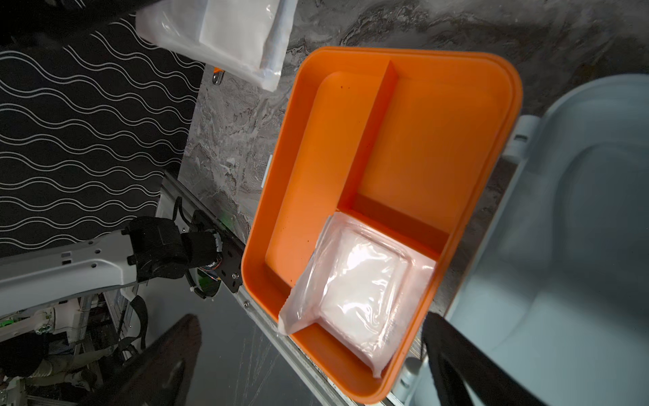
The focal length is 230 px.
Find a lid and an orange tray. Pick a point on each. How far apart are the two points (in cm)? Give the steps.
Lid: at (551, 308), depth ≈ 13.0 cm
Orange tray: at (400, 121), depth ≈ 17.2 cm
Gap across the image ≈ 13.3 cm
Depth gap = 17.2 - 13.0 = 4.2 cm
Distance = √(gap across the image² + depth gap²) = √(13.3² + 4.2²) = 13.9 cm
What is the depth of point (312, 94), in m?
0.22
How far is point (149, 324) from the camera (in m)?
0.63
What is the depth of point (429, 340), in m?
0.09
